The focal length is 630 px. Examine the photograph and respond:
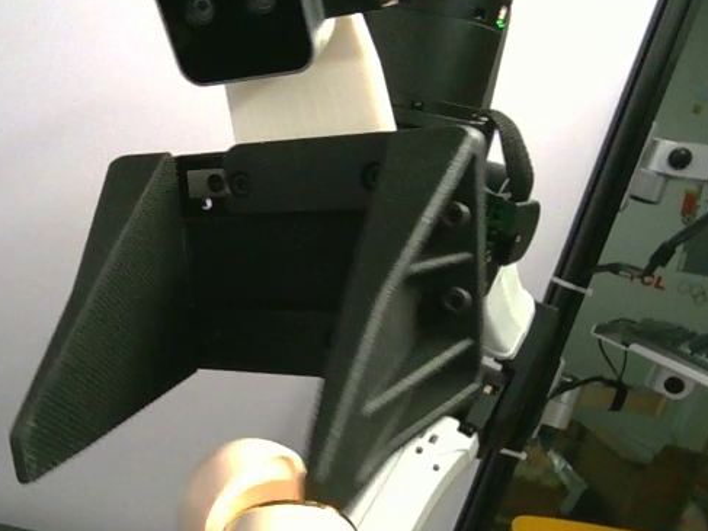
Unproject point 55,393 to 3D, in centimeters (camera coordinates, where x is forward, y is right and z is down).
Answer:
(13.0, -6.4, 2.8)

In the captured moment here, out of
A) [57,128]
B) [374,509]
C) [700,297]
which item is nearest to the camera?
[374,509]

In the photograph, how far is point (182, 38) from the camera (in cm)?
16.8

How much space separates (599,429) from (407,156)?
297.7 cm

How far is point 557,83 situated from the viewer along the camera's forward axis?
70.6 cm

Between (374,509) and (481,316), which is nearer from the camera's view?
(481,316)

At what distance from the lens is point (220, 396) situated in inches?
28.22

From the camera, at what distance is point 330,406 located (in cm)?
12.1

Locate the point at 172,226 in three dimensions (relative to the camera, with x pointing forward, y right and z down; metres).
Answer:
(0.173, -0.051, -0.011)

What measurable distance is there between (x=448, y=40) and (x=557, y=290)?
548mm

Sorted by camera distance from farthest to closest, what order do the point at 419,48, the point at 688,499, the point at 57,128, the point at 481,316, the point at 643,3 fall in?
the point at 688,499 > the point at 643,3 > the point at 57,128 > the point at 419,48 > the point at 481,316

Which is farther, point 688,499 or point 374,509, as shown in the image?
point 688,499

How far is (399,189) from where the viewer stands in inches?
5.84

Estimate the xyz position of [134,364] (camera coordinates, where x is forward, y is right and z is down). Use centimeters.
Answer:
(15.3, -5.5, 2.5)

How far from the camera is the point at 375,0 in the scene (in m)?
0.167

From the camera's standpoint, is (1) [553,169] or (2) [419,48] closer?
(2) [419,48]

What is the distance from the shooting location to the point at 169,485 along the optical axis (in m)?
0.725

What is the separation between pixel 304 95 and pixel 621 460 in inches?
121.30

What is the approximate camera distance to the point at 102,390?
5.59 inches

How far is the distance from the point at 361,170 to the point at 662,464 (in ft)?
10.410

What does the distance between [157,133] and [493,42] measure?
481 mm

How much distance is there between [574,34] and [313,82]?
1.979 ft

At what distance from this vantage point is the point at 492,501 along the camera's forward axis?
771 millimetres
